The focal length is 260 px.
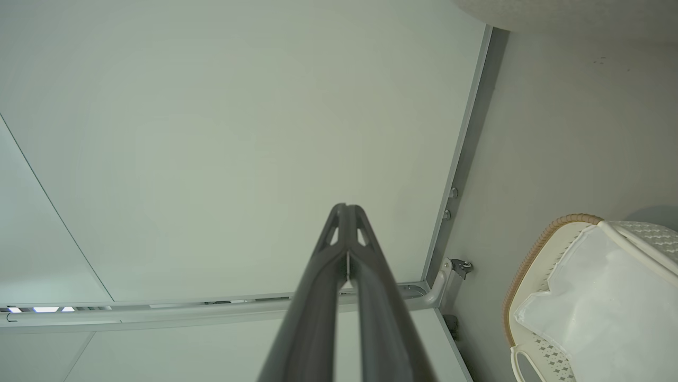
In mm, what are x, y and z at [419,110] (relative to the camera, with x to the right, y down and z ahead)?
(212, -210, 680)

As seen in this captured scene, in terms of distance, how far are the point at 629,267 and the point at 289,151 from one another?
0.688 meters

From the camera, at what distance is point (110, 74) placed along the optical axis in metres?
0.573

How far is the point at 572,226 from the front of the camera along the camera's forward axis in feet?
1.159

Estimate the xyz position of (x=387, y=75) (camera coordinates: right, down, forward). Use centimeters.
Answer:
(12.1, -28.0, 63.1)

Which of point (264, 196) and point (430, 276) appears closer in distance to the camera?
point (264, 196)

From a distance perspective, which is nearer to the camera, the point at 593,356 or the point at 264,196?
the point at 593,356

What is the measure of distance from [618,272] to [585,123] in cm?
25.9

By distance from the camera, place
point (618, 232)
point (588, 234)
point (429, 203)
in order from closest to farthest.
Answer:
point (618, 232), point (588, 234), point (429, 203)

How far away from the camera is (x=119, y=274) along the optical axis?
868mm

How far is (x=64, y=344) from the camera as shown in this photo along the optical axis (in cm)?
75.3

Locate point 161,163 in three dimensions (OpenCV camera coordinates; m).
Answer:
(-0.469, -0.071, 0.684)

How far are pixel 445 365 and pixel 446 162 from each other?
586mm

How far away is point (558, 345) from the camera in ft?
1.419

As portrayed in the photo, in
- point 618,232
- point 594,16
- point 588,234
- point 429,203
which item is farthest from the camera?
point 429,203

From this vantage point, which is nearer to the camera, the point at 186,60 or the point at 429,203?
the point at 186,60

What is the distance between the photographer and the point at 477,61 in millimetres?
630

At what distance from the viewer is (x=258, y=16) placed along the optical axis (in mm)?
552

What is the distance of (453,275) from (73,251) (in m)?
1.234

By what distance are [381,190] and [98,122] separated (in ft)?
2.499

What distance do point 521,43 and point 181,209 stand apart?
0.984 meters

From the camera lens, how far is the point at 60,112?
0.598 m

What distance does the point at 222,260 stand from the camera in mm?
874
